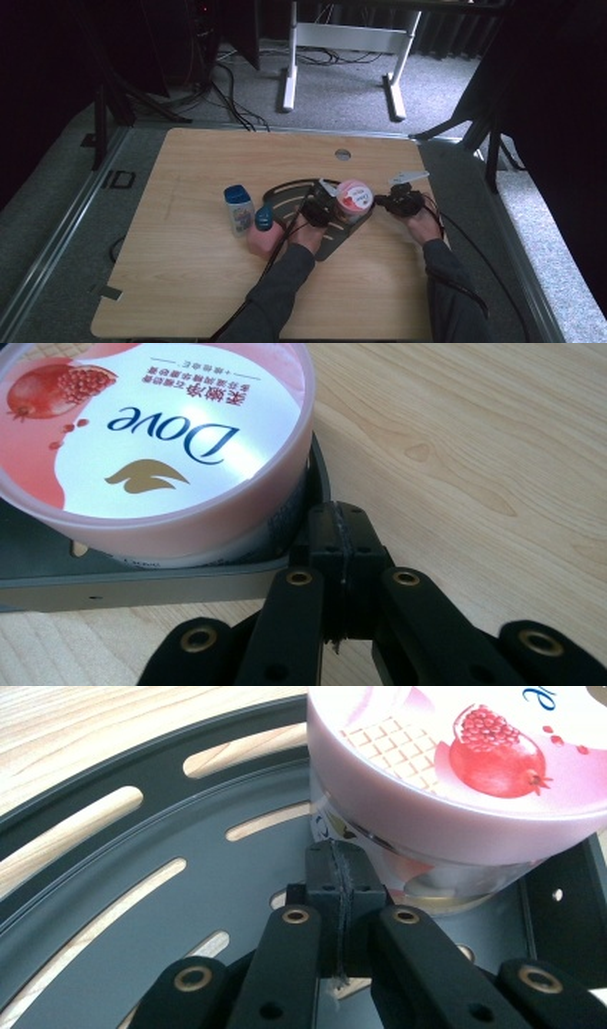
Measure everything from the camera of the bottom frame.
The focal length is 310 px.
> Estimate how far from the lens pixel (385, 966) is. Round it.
About 7 cm from the camera.
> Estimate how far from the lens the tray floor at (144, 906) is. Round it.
About 13 cm from the camera.
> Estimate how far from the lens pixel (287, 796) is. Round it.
About 16 cm from the camera.
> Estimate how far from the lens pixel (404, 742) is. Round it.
About 8 cm from the camera.
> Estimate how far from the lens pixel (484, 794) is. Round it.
About 7 cm from the camera.
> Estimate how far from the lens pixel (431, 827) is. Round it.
About 7 cm from the camera.
